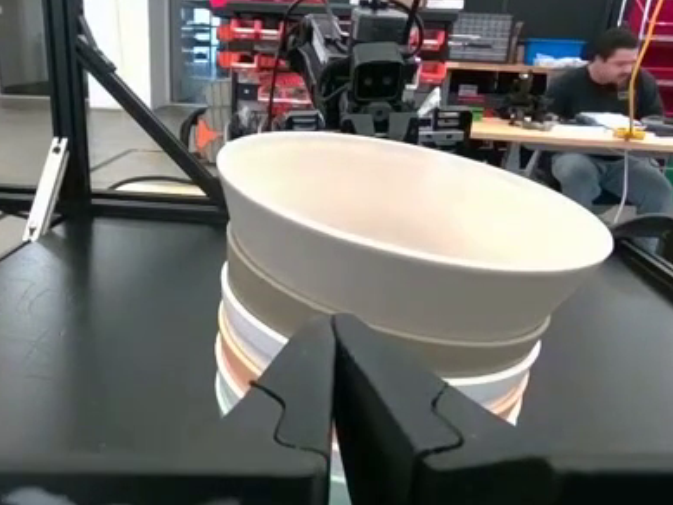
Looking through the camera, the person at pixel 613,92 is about 95 inches away.
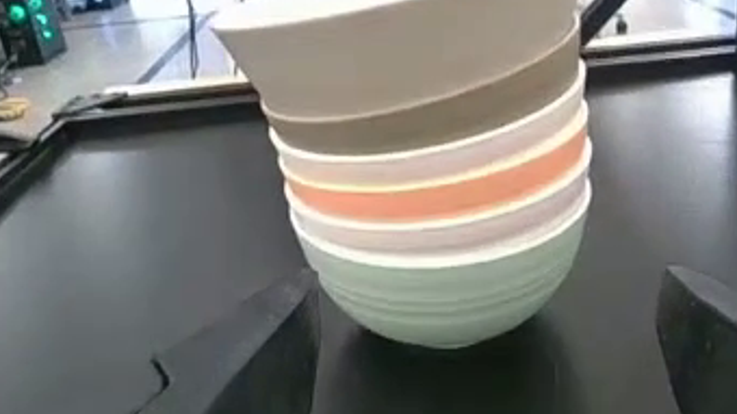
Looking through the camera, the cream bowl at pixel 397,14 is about 9 inches away.
